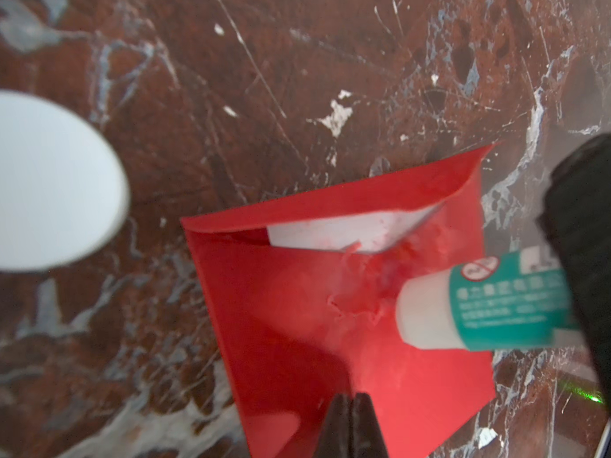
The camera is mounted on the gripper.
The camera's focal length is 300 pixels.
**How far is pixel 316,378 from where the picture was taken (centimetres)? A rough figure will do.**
9

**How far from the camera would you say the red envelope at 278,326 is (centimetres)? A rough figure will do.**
9

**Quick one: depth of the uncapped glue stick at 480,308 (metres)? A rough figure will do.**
0.07

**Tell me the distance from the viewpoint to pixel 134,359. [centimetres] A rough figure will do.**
7

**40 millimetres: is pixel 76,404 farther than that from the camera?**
yes

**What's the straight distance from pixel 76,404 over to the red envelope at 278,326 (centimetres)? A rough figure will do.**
4

